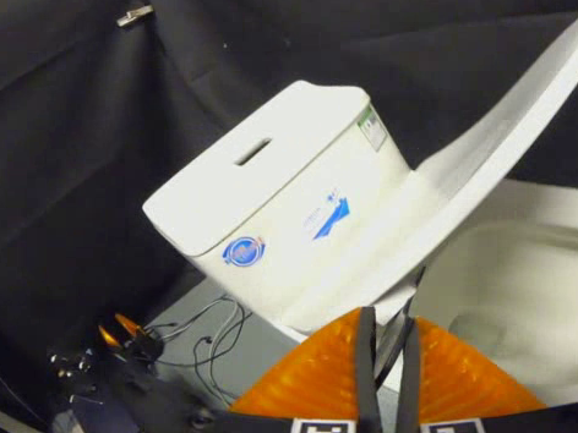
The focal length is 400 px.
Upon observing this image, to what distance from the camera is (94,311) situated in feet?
4.321

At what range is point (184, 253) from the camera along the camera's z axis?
1.716 feet

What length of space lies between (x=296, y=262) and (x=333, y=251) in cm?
6.6

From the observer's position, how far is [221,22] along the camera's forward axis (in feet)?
3.328

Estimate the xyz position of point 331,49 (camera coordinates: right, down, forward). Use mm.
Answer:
(84, -438, 847)

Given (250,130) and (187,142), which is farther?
(187,142)

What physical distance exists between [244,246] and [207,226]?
0.056 metres

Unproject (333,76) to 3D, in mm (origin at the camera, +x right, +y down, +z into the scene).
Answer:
(98, -386, 910)

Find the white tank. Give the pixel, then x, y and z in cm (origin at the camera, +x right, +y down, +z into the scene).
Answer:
(283, 193), at (-0.8, -3.5, 55.4)

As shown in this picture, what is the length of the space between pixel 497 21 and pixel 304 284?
0.595 meters

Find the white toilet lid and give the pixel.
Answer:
(508, 127)

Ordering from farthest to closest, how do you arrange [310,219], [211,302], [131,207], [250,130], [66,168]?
[211,302] > [131,207] > [66,168] > [250,130] > [310,219]

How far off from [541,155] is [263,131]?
568 mm

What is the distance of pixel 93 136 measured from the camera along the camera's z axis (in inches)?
44.20

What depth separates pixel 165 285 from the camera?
1484 millimetres

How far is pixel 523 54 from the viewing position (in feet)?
1.818

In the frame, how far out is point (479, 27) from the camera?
0.572m

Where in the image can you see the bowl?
(539,299)

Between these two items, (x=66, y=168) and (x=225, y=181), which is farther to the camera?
(x=66, y=168)

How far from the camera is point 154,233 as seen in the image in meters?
1.360
